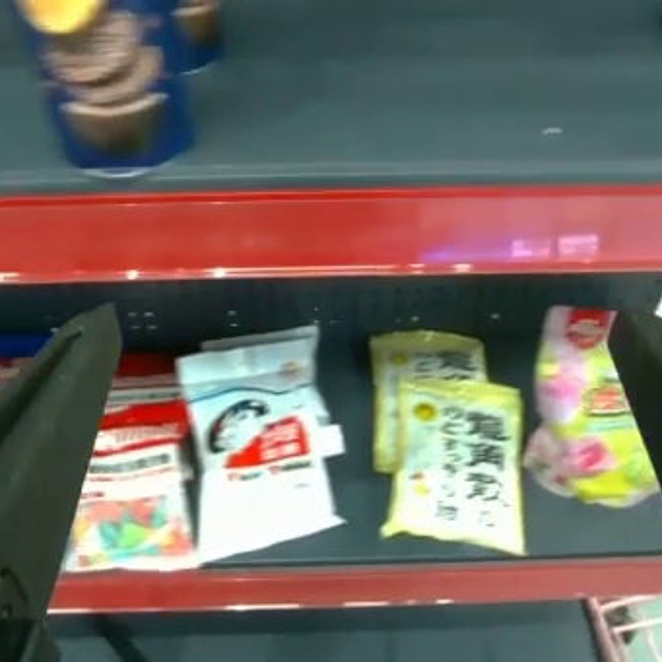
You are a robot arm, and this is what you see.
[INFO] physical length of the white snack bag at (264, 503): 8.1 inches
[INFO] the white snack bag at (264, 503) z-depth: 24.2 inches
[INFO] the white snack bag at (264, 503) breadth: 4.7 inches
